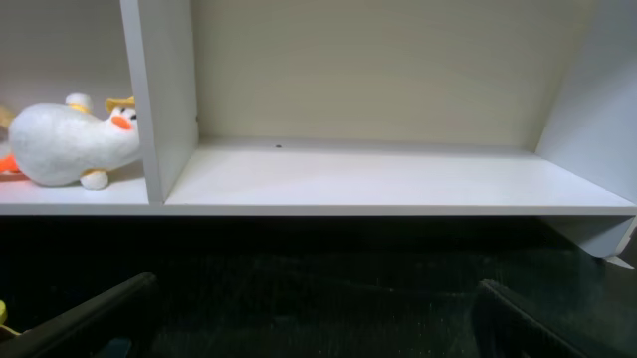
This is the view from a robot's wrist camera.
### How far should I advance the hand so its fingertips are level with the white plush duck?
About 194 millimetres, forward only.

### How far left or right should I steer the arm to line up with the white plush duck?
Approximately 226 millimetres to the left.

